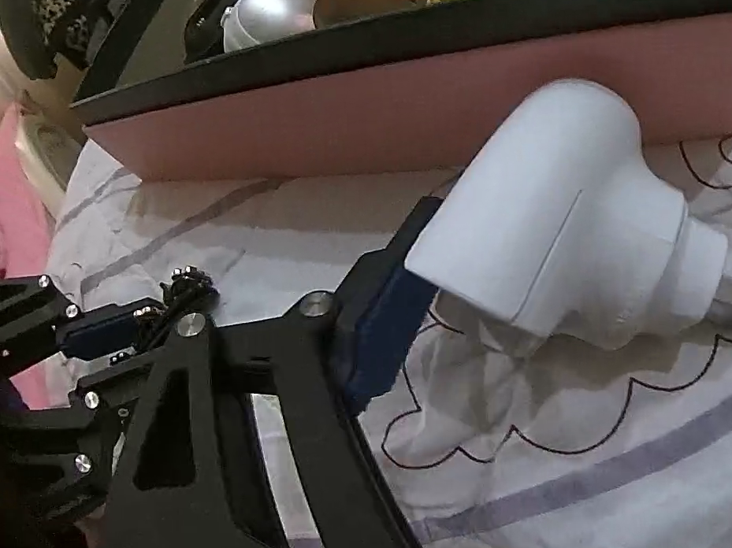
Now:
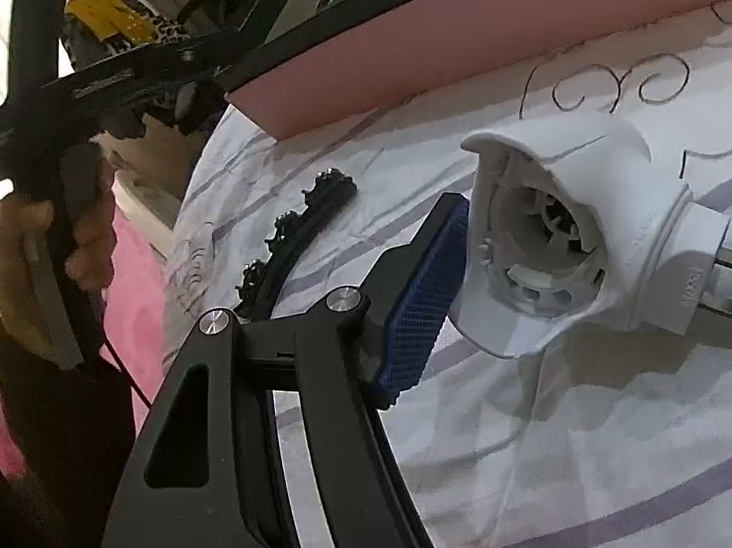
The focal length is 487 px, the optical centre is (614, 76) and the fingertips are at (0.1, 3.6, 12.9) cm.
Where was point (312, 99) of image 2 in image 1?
[173, 155]
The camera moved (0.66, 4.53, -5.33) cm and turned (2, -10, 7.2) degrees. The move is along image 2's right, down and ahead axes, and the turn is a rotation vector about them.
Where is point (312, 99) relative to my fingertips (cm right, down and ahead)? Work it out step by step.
In image 1: (173, 155)
Lens distortion: too large to triangulate
Depth ~ 21.1 cm
Right of the camera ~ -15.2 cm
Down from the camera ~ 1.2 cm
From the fingertips = (right, down, depth) - fingertips = (-15.2, 1.2, 21.1) - (0.1, 3.6, 12.9) = (-15.3, -2.4, 8.2) cm
Between the fingers? no
